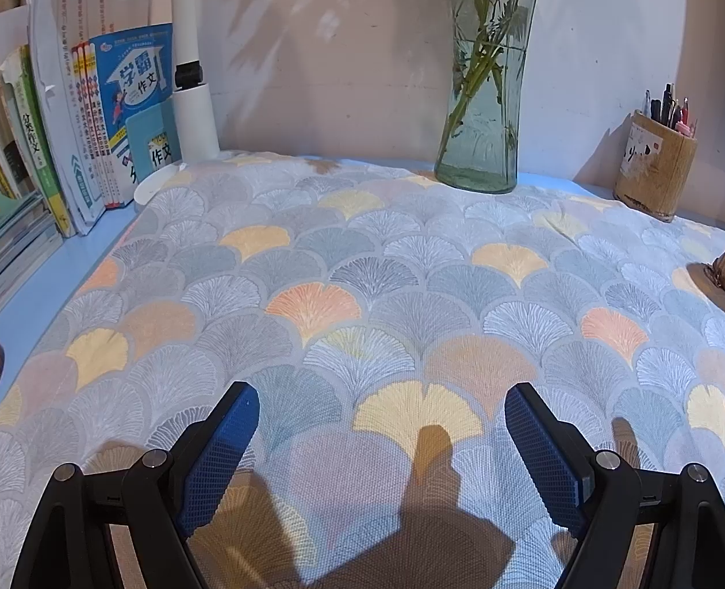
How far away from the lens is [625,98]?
30.9cm

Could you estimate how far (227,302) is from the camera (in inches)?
8.39

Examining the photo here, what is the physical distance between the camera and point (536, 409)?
88 millimetres

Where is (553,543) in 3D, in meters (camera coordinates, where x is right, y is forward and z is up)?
(0.077, 0.102, -0.103)

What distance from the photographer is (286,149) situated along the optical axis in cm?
43.9

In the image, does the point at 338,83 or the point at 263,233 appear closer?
the point at 263,233

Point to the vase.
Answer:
[483,77]

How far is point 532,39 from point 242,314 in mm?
421

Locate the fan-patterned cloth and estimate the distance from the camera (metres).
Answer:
(382,274), 0.234 metres

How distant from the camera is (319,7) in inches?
12.25

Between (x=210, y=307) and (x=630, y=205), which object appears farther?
(x=630, y=205)

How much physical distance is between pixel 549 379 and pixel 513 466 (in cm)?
5.6

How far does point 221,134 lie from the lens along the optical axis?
431 mm

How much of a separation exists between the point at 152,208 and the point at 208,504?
30.0 cm

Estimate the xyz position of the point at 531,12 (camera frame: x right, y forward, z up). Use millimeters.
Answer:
(163, 235, 278)

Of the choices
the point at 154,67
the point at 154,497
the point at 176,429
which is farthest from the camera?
the point at 154,67

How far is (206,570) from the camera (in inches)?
3.80

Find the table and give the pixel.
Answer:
[66,279]

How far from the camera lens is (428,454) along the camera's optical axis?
5.54 inches

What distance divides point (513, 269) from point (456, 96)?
0.20 m
